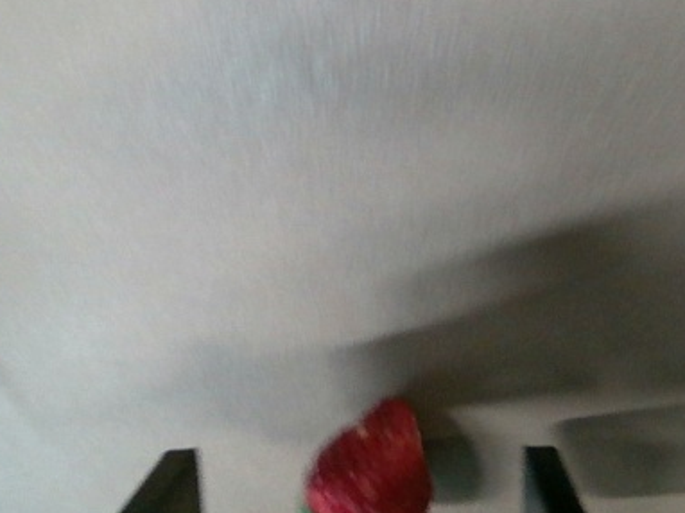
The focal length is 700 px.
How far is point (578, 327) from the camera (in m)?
0.14
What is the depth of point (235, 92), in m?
0.15
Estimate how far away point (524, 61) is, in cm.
12.0
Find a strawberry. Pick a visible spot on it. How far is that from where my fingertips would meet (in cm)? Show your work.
Where the fingertips would meet: pixel (362, 472), depth ≈ 16.4 cm
Strawberry: pixel (370, 481), depth ≈ 15.2 cm
Forward = object depth − fingertip depth = 15.2 − 16.4 = -1.2 cm
Right of the fingertips ≈ 0.3 cm
Down from the fingertips ≈ -0.2 cm
Total distance = √(forward² + right² + down²) = √((-1.2)² + 0.3² + (-0.2)²) = 1.3 cm
